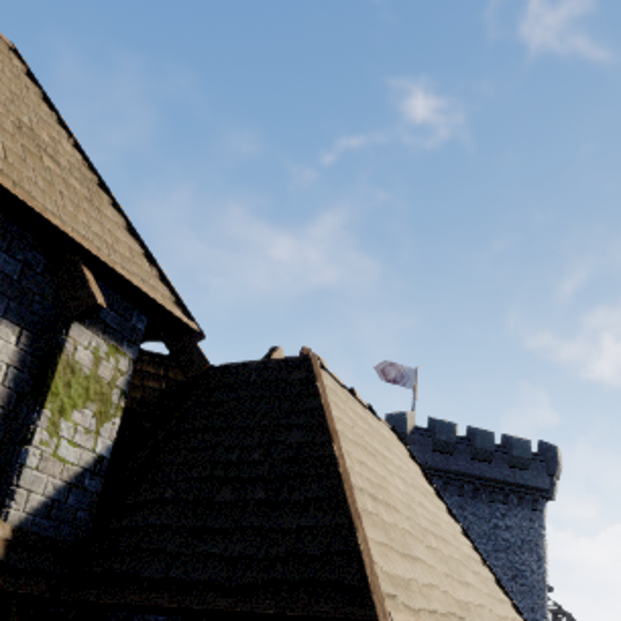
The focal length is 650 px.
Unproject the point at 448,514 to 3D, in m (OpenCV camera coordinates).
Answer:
(2.28, 3.31, 10.20)

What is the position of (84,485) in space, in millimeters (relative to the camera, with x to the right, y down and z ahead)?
(-2152, 1724, 6532)

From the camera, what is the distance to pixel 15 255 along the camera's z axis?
6.49 m

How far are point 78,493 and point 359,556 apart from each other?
3.00m

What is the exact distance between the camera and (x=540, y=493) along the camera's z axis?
37.1m

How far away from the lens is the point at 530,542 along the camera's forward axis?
3604 centimetres

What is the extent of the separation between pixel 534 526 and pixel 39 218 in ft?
121

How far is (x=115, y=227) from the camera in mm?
7690

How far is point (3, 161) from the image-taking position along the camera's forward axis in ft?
20.4

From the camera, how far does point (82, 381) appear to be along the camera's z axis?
6.69 meters

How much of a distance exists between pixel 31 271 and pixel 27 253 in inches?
7.0

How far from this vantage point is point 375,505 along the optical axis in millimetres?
6277

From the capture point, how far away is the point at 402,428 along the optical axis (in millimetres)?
35872

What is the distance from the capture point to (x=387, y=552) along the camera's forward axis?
18.3 ft

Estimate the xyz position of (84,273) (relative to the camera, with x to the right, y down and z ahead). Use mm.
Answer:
(-2083, -322, 6441)
